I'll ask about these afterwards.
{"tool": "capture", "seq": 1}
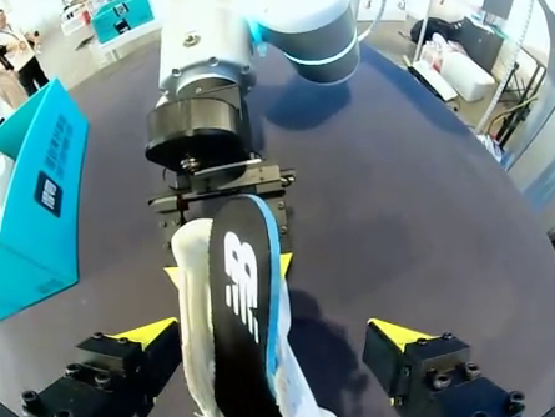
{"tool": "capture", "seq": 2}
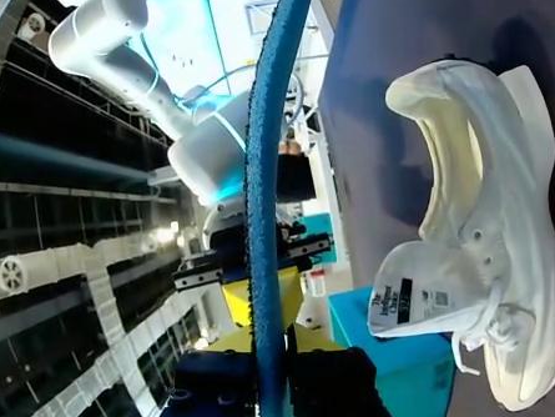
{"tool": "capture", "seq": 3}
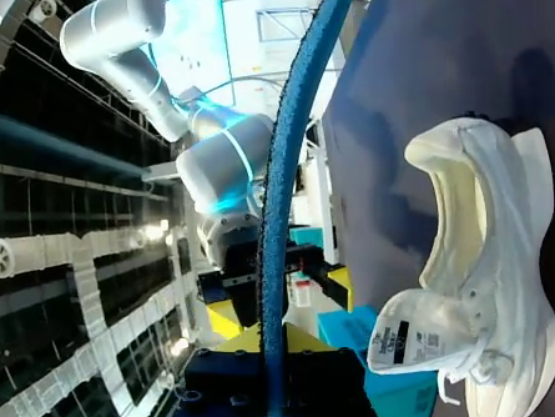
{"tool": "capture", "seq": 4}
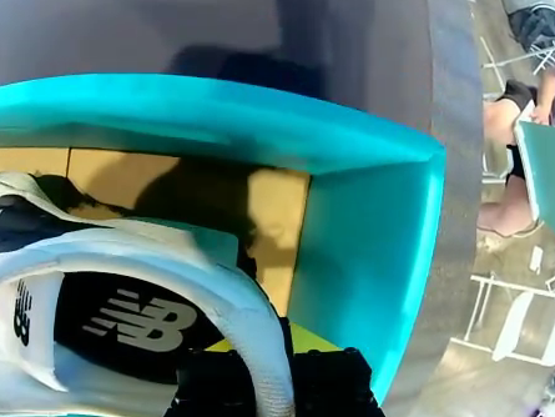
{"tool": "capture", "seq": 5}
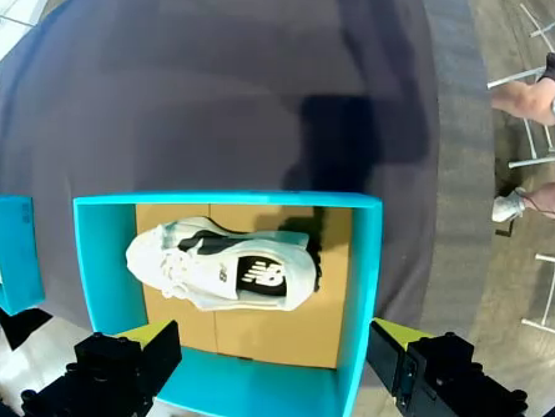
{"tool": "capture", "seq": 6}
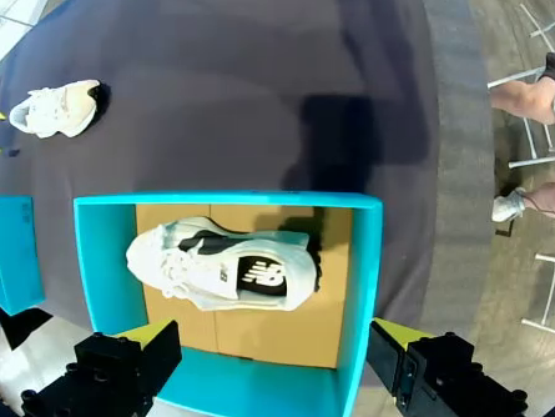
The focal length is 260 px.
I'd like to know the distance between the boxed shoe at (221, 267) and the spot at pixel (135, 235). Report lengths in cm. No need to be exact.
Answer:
approx. 22 centimeters
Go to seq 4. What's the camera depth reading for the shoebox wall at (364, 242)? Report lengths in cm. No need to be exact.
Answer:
approx. 12 centimeters
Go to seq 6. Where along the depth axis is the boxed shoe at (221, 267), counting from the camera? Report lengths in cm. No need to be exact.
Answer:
approx. 29 centimeters
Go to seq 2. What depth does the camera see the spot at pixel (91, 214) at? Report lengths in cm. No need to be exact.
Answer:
approx. 444 centimeters
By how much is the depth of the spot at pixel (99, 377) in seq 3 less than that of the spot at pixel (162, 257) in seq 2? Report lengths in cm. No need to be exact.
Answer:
307 centimeters
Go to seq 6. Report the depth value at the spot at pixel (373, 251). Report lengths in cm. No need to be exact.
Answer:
approx. 23 centimeters
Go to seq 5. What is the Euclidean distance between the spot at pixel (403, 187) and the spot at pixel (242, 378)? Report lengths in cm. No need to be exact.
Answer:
approx. 38 centimeters
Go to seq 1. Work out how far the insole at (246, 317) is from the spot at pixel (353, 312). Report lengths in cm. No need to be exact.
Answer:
approx. 15 centimeters
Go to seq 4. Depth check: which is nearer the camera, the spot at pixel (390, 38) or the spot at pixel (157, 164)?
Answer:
the spot at pixel (157, 164)
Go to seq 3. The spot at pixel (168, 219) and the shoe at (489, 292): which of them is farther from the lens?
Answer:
the spot at pixel (168, 219)
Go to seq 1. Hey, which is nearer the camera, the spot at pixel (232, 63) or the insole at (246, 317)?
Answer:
the insole at (246, 317)
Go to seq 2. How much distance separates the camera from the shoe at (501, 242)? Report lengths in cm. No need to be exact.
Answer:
approx. 11 centimeters
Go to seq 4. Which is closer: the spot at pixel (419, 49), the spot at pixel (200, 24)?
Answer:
the spot at pixel (200, 24)
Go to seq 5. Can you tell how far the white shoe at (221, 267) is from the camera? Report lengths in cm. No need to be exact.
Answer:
approx. 29 centimeters
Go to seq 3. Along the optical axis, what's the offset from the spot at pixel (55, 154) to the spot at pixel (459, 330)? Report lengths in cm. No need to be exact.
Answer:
approx. -317 centimeters
